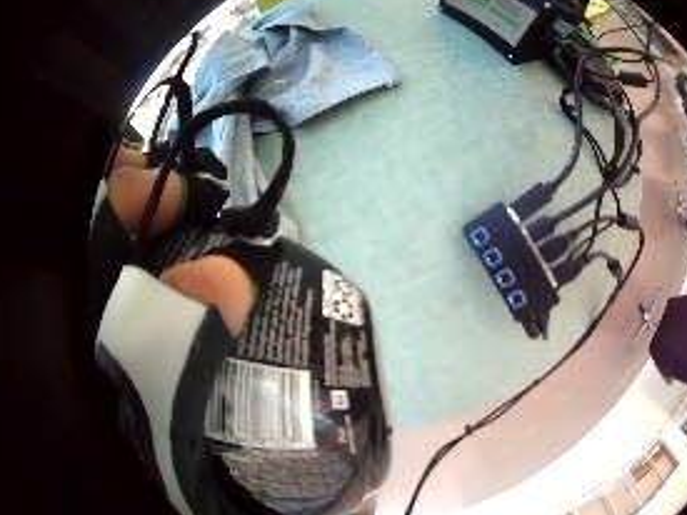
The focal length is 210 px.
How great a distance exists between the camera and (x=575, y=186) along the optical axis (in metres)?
0.096

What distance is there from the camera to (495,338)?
14.5 centimetres

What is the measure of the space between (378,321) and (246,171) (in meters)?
0.186

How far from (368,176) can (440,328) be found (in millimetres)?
149

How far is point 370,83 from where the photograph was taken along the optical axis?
14.1 cm

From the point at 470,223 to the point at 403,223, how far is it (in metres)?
0.054

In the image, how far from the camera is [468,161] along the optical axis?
0.135 m

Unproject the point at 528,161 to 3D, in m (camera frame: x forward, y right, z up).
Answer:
(0.114, 0.154, 0.091)

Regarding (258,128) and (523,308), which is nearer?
(523,308)

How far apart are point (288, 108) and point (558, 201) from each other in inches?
10.55

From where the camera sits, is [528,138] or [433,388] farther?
[433,388]

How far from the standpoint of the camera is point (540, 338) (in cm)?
12.7

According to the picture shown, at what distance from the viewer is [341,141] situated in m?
0.168

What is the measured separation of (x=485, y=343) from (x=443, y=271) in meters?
0.087

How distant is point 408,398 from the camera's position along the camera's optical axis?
0.181 m

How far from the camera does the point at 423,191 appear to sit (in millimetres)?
151

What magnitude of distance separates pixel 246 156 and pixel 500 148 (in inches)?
9.18

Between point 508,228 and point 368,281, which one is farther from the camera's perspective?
point 368,281

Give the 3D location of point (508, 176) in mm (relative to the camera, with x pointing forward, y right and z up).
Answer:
(124, 133, 73)

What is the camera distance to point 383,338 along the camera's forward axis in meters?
0.180

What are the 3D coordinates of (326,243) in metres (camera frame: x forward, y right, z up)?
(0.184, -0.016, 0.012)
